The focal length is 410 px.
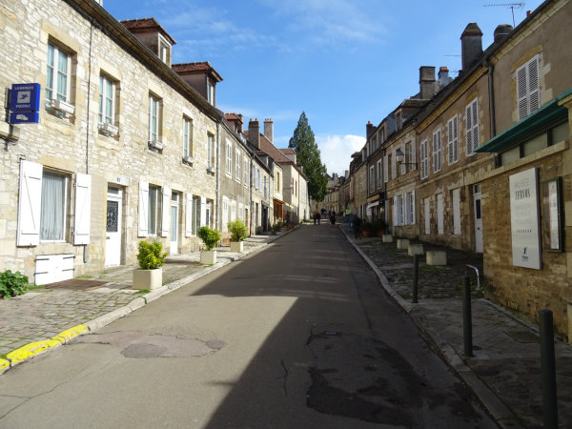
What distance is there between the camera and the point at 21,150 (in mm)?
7586

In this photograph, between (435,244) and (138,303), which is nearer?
(138,303)

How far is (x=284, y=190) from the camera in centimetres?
4375

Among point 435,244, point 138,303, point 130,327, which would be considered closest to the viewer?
point 130,327

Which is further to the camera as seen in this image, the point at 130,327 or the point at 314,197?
the point at 314,197

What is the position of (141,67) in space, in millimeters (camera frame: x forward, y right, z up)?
(11984, -4248, 4332)

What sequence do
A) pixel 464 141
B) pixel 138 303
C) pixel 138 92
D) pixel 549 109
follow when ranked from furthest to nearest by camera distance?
pixel 464 141 → pixel 138 92 → pixel 138 303 → pixel 549 109

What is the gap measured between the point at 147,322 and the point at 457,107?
14.1 metres

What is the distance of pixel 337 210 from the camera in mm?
78312

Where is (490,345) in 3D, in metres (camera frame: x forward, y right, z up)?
(4.64, 2.33, -1.49)

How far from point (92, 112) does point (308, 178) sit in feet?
157

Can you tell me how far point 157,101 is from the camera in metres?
13.3

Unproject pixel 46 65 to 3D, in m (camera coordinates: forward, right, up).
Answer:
(8.30, -4.88, 3.04)

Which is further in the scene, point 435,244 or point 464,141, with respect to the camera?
point 435,244

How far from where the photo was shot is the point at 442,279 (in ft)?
30.5

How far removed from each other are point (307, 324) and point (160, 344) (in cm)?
193

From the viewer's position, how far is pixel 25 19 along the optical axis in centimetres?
773

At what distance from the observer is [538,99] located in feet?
33.8

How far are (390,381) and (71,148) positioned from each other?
8272 millimetres

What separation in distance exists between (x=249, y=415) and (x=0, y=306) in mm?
5220

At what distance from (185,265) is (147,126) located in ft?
14.3

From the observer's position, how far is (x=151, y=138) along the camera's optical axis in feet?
41.8

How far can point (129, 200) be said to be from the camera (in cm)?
1125
